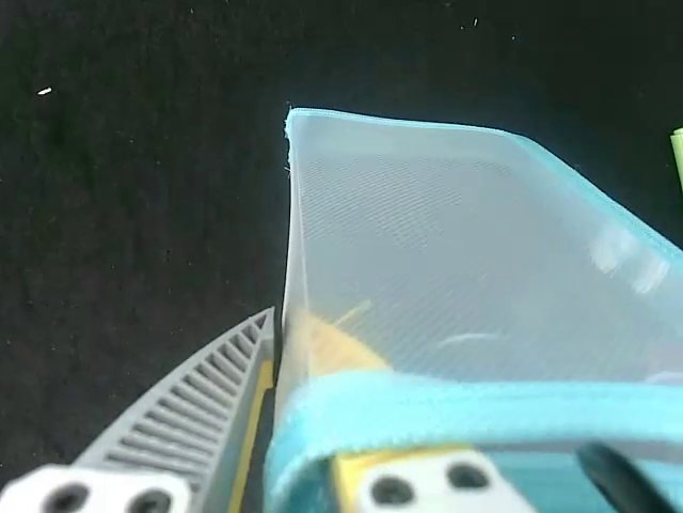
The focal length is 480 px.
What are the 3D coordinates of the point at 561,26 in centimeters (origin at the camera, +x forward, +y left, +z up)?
(26.9, -12.8, 12.3)

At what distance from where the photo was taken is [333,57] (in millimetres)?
270

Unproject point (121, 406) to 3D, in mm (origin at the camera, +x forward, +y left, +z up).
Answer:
(287, 123, -92)

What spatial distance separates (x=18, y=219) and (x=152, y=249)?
3.05 inches

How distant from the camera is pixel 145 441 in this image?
84 mm

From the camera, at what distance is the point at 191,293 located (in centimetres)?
28.1

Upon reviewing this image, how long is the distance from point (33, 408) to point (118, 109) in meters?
0.18

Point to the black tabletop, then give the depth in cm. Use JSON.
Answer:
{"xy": [128, 161], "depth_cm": 27.5}

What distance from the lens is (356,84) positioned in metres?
0.27

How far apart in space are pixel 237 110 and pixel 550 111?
17.5cm

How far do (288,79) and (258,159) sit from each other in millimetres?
47

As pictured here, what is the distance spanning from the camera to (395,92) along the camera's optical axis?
272mm

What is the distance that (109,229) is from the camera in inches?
10.96

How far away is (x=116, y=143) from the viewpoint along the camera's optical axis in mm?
275

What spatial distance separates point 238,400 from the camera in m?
0.10

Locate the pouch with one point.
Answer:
(448, 247)
